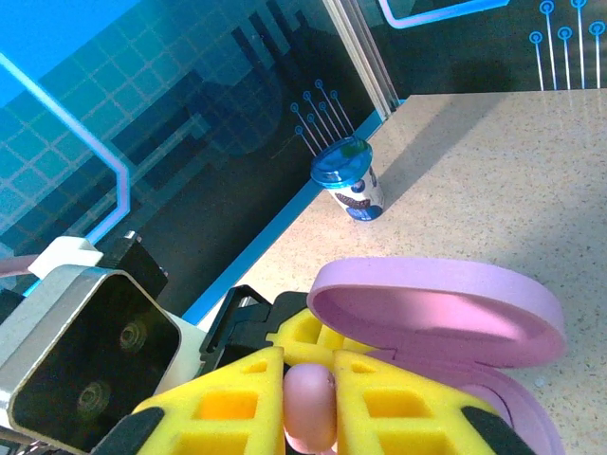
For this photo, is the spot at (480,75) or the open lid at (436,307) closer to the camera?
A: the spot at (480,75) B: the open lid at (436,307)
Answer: B: the open lid at (436,307)
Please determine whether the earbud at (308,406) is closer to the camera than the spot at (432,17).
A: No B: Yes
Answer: B: Yes
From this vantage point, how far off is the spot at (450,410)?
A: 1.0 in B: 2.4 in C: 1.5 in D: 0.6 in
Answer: B: 2.4 in
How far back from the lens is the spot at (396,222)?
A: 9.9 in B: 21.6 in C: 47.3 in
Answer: B: 21.6 in
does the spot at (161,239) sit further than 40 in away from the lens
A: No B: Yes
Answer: A: No
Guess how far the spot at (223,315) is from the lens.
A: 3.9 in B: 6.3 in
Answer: B: 6.3 in
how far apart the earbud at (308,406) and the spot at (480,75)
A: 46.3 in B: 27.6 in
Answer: B: 27.6 in
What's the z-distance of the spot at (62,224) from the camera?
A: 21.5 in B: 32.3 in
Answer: A: 21.5 in
